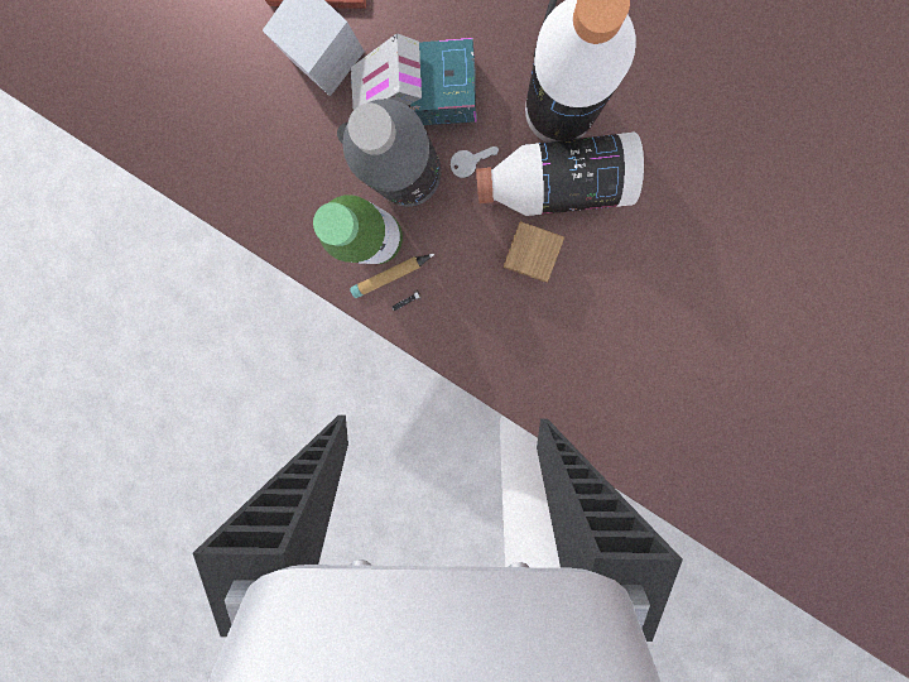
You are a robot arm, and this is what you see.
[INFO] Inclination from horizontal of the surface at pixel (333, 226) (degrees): 0 deg
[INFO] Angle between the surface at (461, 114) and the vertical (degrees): 0 deg
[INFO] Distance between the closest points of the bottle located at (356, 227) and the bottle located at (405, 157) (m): 0.011 m
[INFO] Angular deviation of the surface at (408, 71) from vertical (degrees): 44 deg
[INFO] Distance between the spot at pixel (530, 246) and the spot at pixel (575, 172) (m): 0.070 m
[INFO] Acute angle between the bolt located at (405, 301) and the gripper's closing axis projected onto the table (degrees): 30 deg
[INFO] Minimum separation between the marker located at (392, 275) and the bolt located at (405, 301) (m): 0.018 m
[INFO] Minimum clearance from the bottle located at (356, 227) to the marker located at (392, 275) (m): 0.007 m
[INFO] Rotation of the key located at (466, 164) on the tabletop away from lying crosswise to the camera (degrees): 12 deg
